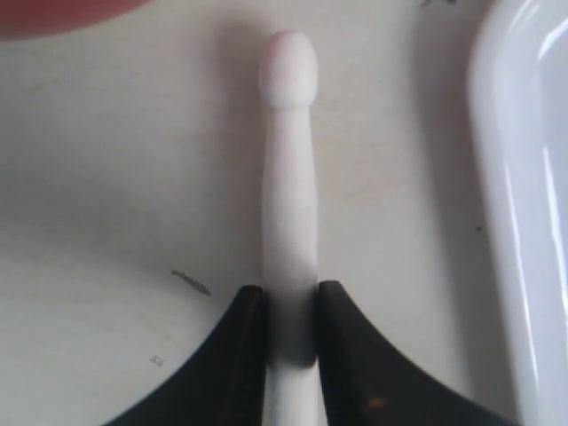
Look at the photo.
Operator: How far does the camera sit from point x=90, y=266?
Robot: It's roughly 14.4 cm from the lens.
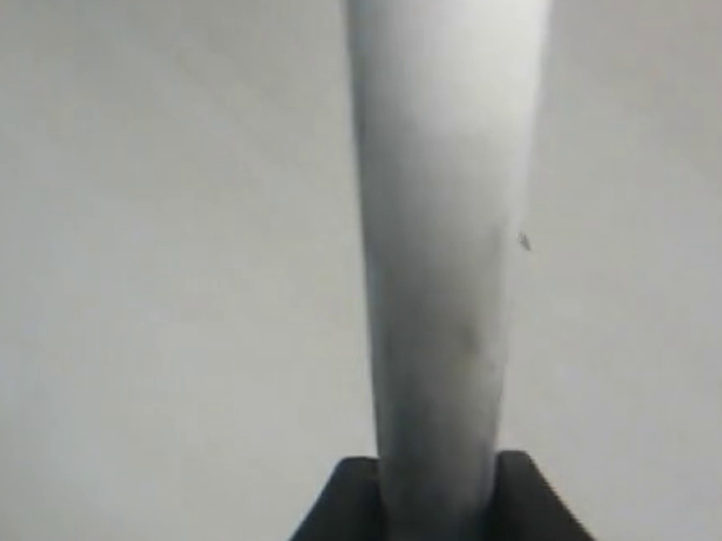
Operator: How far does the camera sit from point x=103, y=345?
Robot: It's roughly 26.1 cm from the lens.
